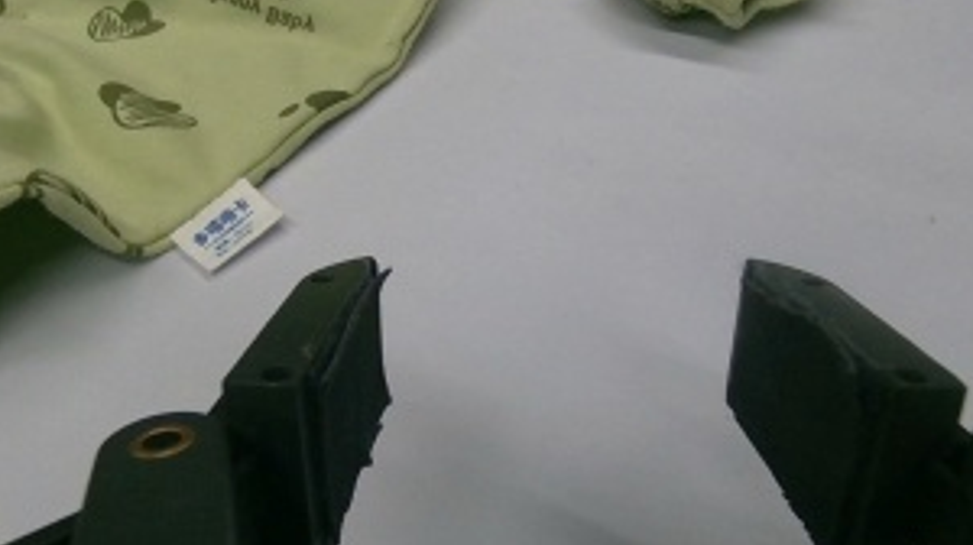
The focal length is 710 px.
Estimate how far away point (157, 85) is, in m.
0.24
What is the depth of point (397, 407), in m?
0.15
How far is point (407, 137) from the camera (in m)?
0.21
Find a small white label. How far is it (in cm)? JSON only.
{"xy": [225, 228], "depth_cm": 18.9}
